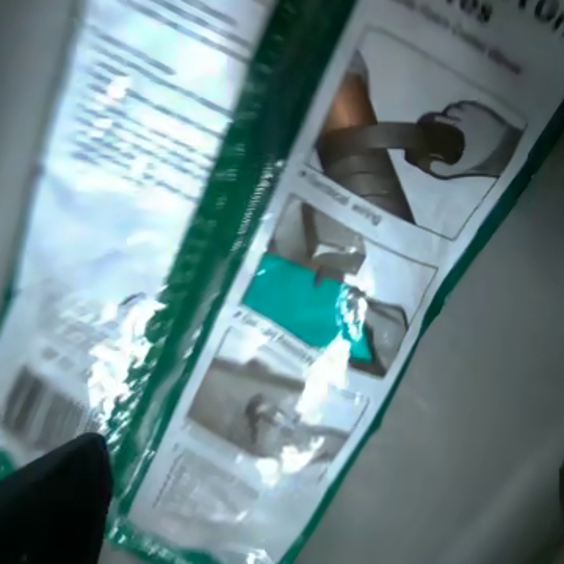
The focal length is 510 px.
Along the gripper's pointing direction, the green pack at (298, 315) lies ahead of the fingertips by 6.9 cm.
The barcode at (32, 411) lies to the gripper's left.
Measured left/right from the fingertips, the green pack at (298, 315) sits 1.0 cm to the left.
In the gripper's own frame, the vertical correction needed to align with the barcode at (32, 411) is 5.5 cm down.
